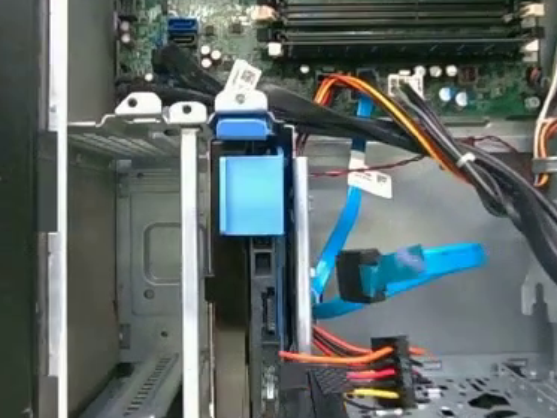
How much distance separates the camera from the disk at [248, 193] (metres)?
0.198 metres

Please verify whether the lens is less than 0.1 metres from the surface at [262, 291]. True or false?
false

